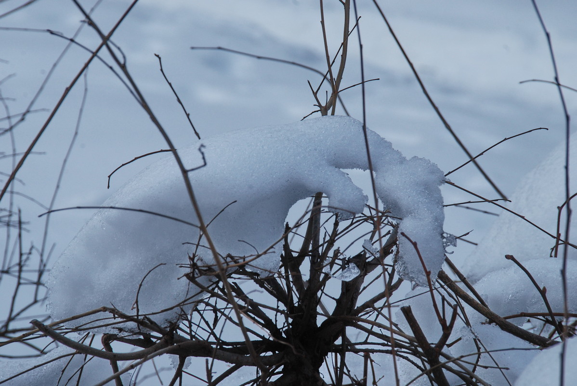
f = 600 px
Depth estimate for the brown twig located at <541, 293>, please. Use a full sentence.
From the viewpoint of this photo, the brown twig located at <541, 293> is 764 millimetres away.
From this vantage point, how far off is the snow clump on branch located at <244, 214>? Use a full sentence.
The estimated depth of the snow clump on branch located at <244, 214> from the camera is 749 millimetres.
how far away is the spot at pixel <287, 163> from the camera in this shot
Use a full sentence.
The camera is separated from the spot at pixel <287, 163> by 741 millimetres.
how far is the brown twig located at <541, 293> from the snow clump on branch located at <244, 214> in real life
Use a full sentence.
The distance of the snow clump on branch located at <244, 214> from the brown twig located at <541, 293> is about 388 millimetres.
is the spot at pixel <170, 190> closer than 1000 millimetres to the camera
(Y/N)
Y
Straight-line distance, the spot at pixel <170, 190> to the spot at pixel <224, 190>? Use a full sentence.
The vector from the spot at pixel <170, 190> to the spot at pixel <224, 190> has a length of 65 millimetres.
Please compute the straight-line distance between the spot at pixel <287, 163> and the spot at pixel <57, 286>. Use a full sentence.
The direct distance between the spot at pixel <287, 163> and the spot at pixel <57, 286> works out to 327 millimetres.
